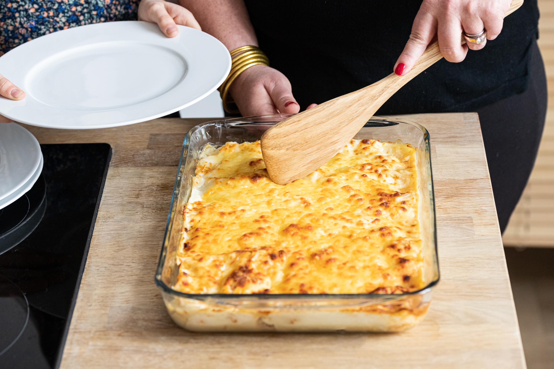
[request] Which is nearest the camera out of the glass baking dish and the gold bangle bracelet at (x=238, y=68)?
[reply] The glass baking dish, by the look of it.
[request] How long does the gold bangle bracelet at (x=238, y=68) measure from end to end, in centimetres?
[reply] I'd put the gold bangle bracelet at (x=238, y=68) at 7.6 cm.
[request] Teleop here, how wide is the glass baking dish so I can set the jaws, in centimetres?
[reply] About 20.7 cm.
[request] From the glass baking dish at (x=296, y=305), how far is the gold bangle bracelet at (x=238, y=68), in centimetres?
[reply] Straight line: 34.5 cm.
